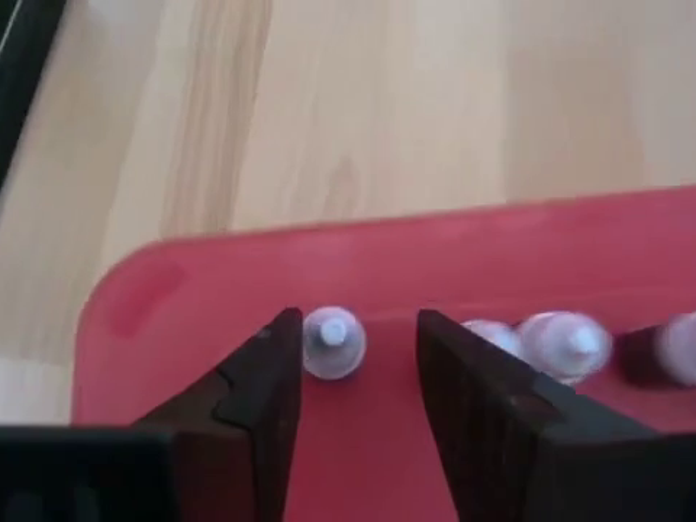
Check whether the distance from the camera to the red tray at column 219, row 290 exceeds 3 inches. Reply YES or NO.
YES
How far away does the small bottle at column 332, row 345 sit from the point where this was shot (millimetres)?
About 117 millimetres.
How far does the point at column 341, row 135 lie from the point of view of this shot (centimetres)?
17.5 centimetres or so.
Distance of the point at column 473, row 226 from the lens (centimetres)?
That's 15.8 centimetres.
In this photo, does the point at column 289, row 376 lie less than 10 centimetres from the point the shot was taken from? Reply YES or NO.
YES
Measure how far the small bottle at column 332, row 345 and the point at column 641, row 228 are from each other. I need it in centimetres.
Around 11.1 centimetres, point to point.
